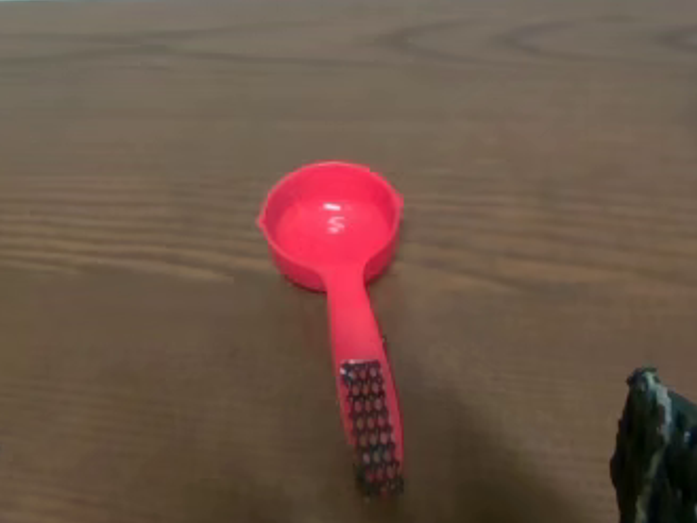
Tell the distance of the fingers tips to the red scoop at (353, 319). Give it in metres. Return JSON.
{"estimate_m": 0.186}
